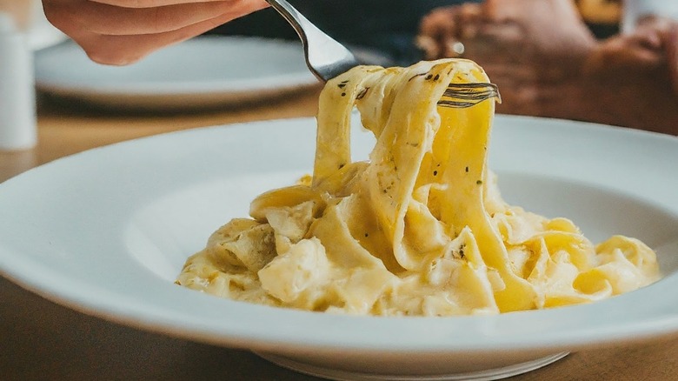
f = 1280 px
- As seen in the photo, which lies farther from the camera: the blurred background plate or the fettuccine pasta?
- The blurred background plate
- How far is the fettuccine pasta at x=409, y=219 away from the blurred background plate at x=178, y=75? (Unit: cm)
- Around 41.8 cm
